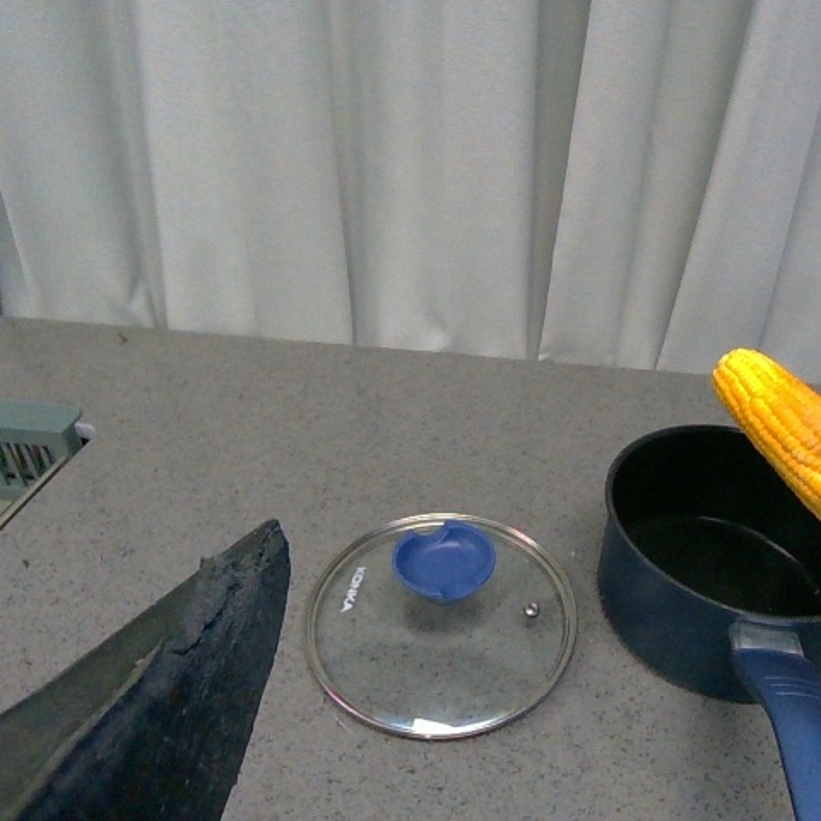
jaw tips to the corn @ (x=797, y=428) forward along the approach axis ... 231 mm.
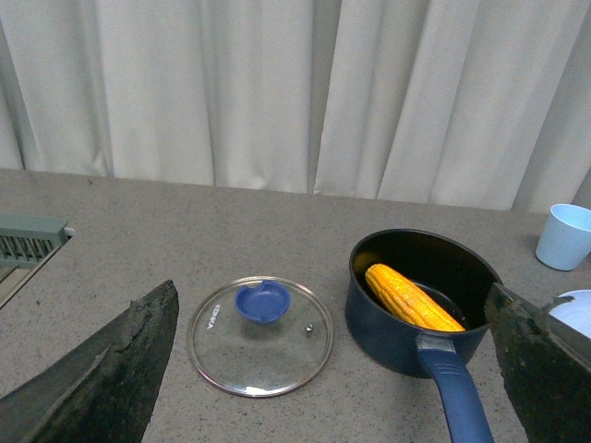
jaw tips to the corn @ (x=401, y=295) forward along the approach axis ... 238 mm.
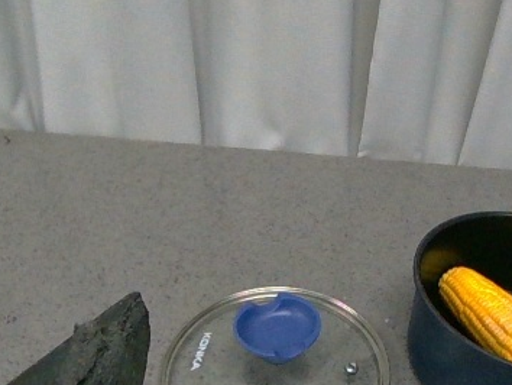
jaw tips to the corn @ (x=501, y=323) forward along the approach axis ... 234 mm.
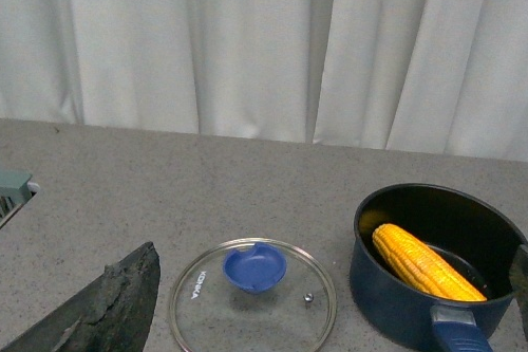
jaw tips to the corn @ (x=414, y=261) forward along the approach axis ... 237 mm.
